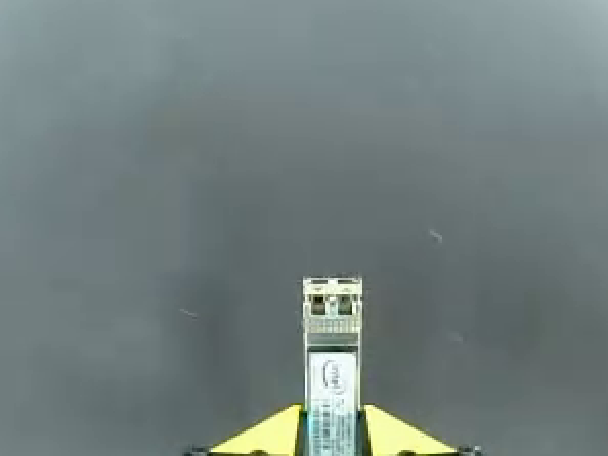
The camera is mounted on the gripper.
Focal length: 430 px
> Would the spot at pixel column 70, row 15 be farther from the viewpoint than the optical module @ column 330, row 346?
Yep
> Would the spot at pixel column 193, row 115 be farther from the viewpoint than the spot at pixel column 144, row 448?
Yep
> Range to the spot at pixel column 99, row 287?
6.0 inches
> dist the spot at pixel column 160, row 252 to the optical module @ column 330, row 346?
3.1 inches
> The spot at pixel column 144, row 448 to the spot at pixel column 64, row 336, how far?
2.1 inches
